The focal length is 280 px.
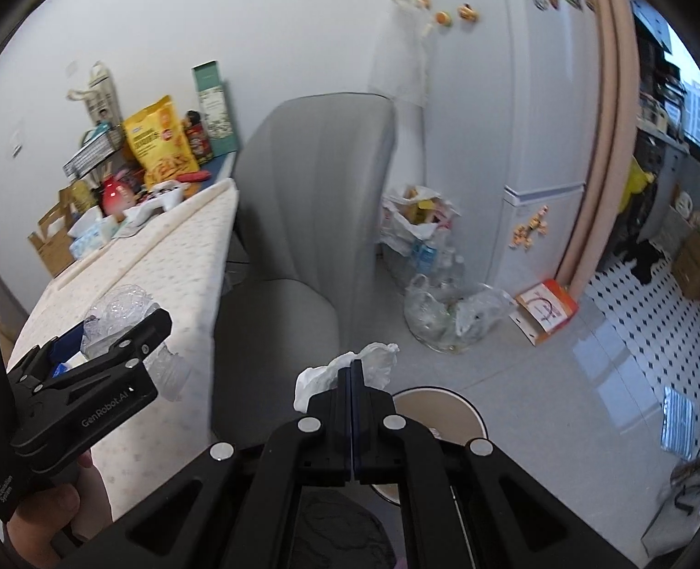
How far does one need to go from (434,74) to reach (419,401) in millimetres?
1028

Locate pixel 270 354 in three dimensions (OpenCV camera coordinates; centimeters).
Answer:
(-17.7, 15.4, 59.7)

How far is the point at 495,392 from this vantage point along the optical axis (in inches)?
33.96

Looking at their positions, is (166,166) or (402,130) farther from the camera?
(402,130)

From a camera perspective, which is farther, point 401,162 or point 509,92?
point 401,162

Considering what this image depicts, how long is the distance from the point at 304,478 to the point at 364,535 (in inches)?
13.47

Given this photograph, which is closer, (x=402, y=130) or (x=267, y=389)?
(x=267, y=389)

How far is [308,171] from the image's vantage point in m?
0.562

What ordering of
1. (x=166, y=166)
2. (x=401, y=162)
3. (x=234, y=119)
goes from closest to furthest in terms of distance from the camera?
(x=166, y=166), (x=234, y=119), (x=401, y=162)

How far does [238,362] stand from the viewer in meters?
0.588

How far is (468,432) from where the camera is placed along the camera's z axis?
48.8 cm

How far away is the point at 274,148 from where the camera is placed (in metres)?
0.590

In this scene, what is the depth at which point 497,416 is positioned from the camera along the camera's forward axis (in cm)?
79.7

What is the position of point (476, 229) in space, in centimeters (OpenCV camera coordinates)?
(46.2, -20.6, 94.5)

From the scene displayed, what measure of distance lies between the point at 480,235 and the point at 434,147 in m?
0.404

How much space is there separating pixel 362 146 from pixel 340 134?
3.90 inches

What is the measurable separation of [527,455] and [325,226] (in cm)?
94.4

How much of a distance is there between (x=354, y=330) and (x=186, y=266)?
305mm

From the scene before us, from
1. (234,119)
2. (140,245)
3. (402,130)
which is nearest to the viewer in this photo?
(140,245)

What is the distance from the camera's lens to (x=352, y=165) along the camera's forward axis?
0.398 meters

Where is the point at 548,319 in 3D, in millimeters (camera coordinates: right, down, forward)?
(784, 128, 905)

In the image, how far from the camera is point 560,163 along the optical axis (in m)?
0.650

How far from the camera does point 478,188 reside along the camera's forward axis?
2.782 feet
